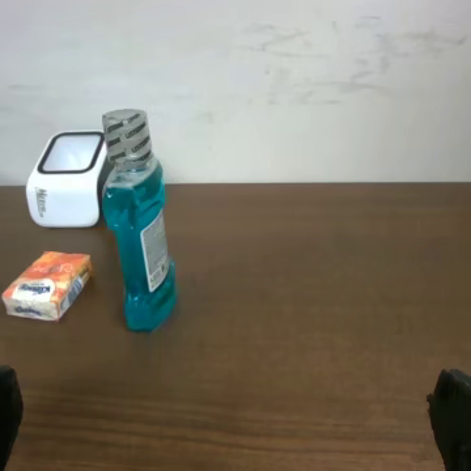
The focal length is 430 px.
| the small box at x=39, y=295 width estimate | 0.078 metres |
